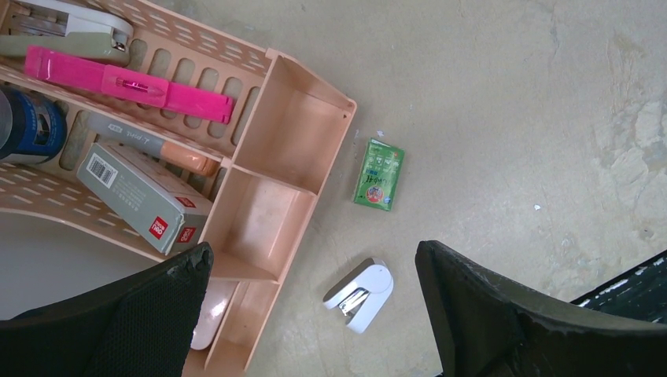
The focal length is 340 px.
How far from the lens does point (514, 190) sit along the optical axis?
318 mm

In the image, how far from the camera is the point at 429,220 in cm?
31.9

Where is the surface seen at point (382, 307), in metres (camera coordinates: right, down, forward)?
(0.042, 0.111, 0.322)

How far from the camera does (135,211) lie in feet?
0.791

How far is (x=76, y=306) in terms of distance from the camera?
0.261 ft

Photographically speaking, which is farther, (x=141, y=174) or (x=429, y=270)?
(x=141, y=174)

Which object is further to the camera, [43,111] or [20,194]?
[43,111]

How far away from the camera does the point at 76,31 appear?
0.281 metres

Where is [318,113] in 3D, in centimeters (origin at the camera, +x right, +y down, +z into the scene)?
(-1.9, -7.2, 31.2)

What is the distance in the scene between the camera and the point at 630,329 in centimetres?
4.9

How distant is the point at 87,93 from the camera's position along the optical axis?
29.5 centimetres

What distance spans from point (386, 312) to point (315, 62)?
0.245 metres

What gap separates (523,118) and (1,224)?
1.392ft

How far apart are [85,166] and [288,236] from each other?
16.9cm

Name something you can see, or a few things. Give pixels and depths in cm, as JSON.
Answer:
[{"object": "small white stapler", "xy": [360, 294], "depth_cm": 29.8}, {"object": "pink bar", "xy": [130, 82], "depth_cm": 28.0}, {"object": "grey box", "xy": [141, 196], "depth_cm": 24.1}, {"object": "green packet", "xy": [378, 174], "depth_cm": 29.8}]

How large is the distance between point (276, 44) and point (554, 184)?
293 mm

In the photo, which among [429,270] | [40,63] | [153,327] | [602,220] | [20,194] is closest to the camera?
[153,327]

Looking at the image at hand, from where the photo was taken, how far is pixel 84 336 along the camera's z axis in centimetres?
7.3
